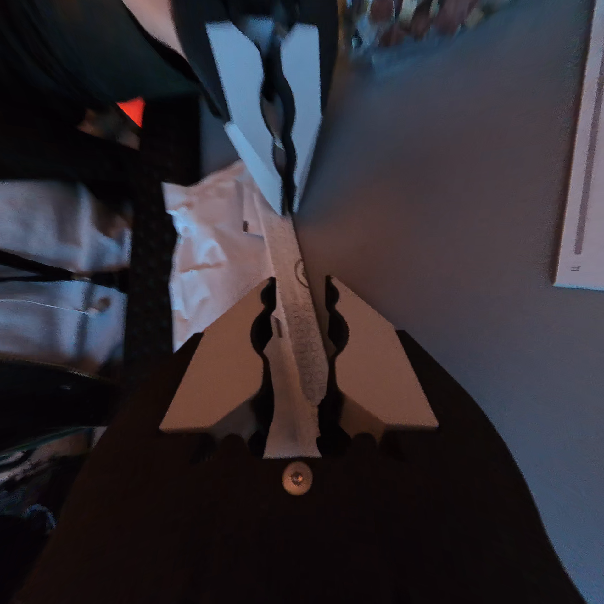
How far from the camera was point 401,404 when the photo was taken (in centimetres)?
6.9

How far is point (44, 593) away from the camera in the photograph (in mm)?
40

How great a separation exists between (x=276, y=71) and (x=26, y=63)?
0.293m

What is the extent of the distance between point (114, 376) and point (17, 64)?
338mm

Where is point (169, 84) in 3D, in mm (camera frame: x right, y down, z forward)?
(-133, -218, 254)

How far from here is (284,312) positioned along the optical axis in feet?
0.543

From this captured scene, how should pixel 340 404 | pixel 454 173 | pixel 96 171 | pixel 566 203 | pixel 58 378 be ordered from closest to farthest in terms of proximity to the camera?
pixel 340 404 < pixel 566 203 < pixel 454 173 < pixel 58 378 < pixel 96 171

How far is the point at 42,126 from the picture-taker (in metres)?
0.271

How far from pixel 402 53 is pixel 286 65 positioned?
87 millimetres

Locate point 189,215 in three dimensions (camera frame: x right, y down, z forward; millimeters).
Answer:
(-90, -70, 203)

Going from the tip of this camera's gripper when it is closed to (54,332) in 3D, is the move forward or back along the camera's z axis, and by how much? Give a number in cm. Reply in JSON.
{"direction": "forward", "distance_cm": 11.3}

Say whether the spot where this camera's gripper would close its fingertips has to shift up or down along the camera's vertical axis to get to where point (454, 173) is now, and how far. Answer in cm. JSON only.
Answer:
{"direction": "up", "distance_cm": 6.0}

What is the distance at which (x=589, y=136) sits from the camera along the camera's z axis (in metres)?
0.117

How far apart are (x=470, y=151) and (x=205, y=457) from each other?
0.189 m

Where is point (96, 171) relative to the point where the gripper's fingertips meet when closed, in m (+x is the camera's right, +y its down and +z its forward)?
(-0.234, -0.137, 0.138)

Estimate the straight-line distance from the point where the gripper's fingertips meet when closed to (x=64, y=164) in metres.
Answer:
0.311

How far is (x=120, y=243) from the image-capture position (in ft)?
1.029

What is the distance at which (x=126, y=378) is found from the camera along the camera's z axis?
0.231m

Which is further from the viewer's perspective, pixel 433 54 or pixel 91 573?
pixel 433 54

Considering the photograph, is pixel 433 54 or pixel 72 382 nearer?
pixel 433 54

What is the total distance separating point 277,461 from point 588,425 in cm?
13.1

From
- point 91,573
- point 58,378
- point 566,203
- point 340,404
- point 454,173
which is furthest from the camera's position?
point 58,378

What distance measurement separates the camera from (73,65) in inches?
9.93

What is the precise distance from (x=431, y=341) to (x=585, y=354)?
0.057 m

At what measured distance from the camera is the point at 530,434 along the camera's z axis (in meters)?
0.110

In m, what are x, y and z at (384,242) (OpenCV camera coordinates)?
(0.051, -0.037, 0.158)

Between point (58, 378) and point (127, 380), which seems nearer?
point (127, 380)
